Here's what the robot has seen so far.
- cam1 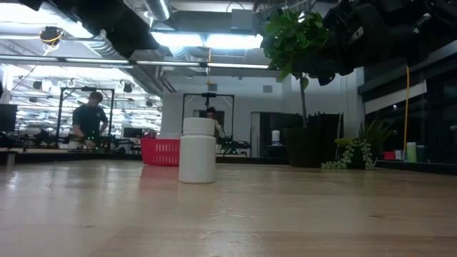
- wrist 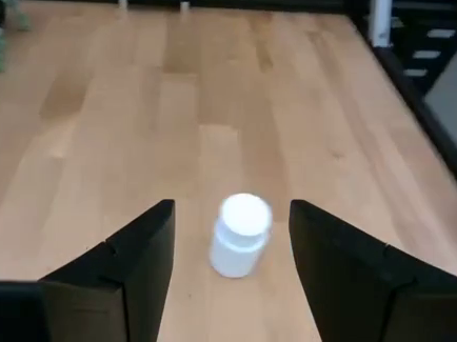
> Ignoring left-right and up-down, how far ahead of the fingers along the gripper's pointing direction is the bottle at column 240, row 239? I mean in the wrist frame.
about 105 mm
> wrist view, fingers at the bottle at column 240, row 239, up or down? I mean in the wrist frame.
down
